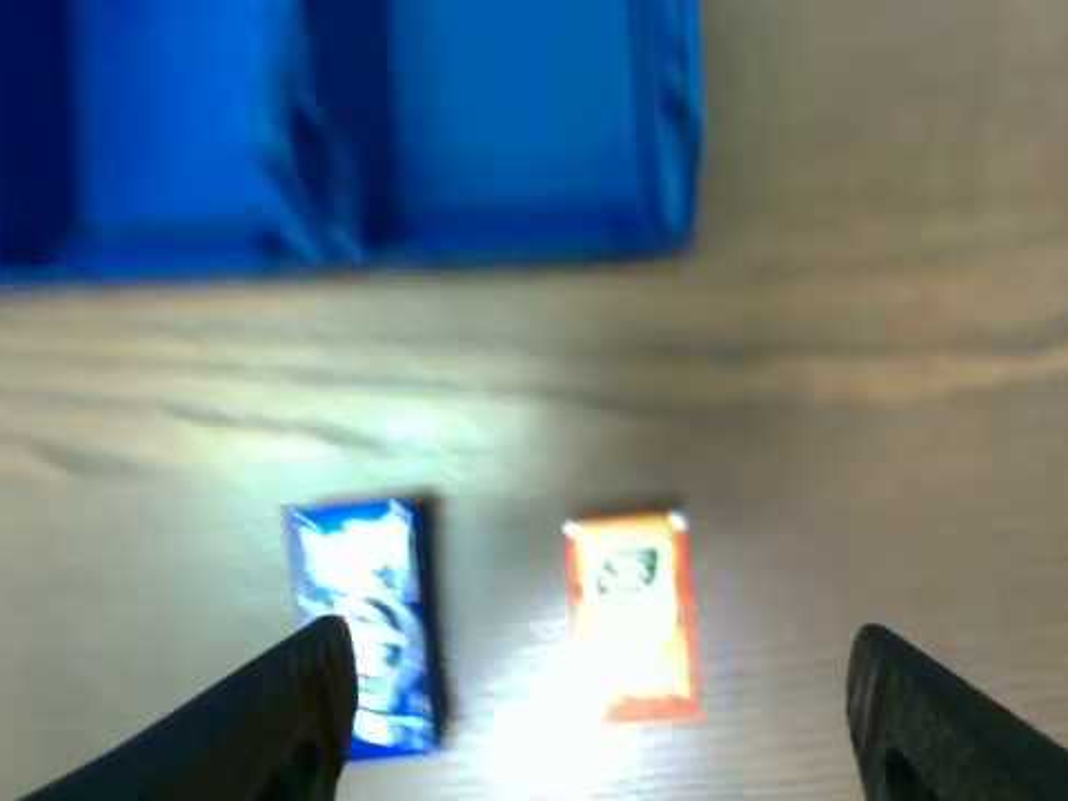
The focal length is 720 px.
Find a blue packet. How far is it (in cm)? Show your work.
Location: (361, 552)
Edge pixels: (355, 501), (372, 756)
Size in the image = √((372 - 355)² + (756 - 501)²) = 256 px
Real size ≈ 7.1 cm
Distance = focal length · real size / size in the image = 720 · 7.1 / 256 = 20.0 cm
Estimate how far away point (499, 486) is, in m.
0.23
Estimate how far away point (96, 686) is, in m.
0.22
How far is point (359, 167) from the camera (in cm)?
20.6
